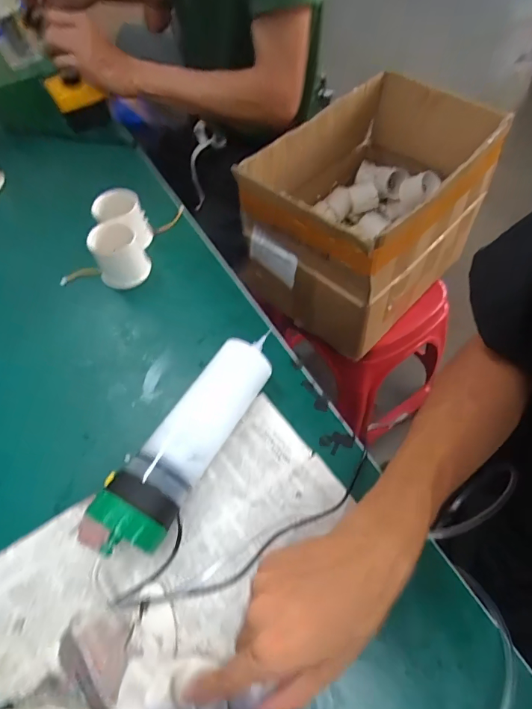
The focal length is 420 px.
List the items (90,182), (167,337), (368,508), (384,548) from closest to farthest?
(384,548), (368,508), (167,337), (90,182)

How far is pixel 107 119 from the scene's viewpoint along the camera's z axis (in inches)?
27.11

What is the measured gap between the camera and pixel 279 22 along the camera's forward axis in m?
0.605

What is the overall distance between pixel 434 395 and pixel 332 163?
0.609m

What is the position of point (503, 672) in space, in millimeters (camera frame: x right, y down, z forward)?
(173, 231, 278)

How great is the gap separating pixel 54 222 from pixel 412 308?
62.7cm

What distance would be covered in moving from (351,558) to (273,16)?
677 millimetres

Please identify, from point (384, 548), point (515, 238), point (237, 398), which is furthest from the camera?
point (237, 398)

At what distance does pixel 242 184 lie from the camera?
62.5cm

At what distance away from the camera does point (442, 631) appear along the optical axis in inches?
11.86

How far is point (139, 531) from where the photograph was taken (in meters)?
0.311

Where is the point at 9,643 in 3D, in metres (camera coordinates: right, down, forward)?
(-0.186, 0.212, 0.312)

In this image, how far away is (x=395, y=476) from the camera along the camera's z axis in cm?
28.8

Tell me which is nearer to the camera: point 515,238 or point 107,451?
point 515,238

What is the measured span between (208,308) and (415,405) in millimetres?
744

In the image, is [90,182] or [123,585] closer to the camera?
[123,585]

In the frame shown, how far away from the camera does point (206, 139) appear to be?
3.093ft

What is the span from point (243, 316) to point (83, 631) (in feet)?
1.034

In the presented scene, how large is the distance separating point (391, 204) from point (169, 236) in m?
0.497

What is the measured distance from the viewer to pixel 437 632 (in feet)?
0.990

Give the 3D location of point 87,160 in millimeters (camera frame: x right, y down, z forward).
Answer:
(-253, -277, 654)

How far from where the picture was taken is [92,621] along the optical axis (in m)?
0.323

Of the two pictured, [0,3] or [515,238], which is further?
[0,3]
